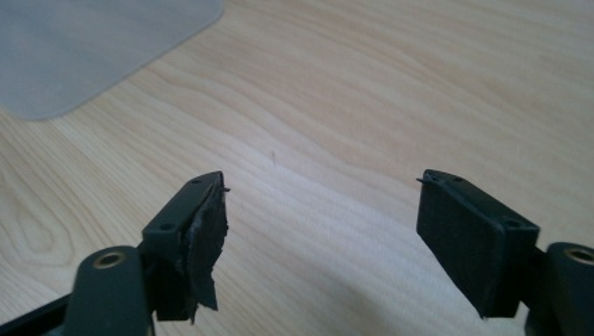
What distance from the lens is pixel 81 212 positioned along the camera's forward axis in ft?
0.509

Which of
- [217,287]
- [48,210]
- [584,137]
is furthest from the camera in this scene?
[584,137]

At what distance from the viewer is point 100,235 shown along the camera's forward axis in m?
0.148

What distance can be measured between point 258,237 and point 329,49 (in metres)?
0.154

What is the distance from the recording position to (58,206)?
0.514 feet

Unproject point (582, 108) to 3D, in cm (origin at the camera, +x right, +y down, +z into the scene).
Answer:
(18.3, -3.8, 19.4)

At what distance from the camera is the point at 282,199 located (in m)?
0.159

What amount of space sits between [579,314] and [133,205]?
0.169m

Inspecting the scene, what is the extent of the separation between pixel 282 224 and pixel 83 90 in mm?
168

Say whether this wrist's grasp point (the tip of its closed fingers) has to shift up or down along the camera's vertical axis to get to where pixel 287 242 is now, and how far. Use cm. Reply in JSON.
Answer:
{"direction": "down", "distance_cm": 2.9}

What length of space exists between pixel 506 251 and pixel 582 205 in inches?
5.41

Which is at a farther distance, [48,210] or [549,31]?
[549,31]

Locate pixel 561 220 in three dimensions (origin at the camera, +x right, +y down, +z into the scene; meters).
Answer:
(0.133, 0.026, 0.152)

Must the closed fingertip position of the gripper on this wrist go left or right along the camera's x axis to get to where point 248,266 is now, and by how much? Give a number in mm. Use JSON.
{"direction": "left", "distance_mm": 31}

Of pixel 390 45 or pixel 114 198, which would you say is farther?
pixel 390 45

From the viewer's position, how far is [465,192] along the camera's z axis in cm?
8.0

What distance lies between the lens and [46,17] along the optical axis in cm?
25.7

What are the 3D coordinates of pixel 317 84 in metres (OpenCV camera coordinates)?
(0.014, -0.057, 0.208)

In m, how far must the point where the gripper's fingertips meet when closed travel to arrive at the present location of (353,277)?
0.052

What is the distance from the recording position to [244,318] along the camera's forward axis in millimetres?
128

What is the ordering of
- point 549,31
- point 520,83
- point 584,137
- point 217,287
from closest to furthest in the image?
point 217,287 < point 584,137 < point 520,83 < point 549,31

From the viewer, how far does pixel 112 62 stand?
22.1 centimetres

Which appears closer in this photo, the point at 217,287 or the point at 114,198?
the point at 217,287

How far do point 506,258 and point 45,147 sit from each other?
22.6 cm

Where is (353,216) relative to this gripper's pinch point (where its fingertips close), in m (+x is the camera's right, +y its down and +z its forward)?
(0.020, 0.018, 0.041)

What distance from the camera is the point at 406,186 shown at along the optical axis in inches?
6.41

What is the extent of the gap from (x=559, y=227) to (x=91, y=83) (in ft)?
0.955
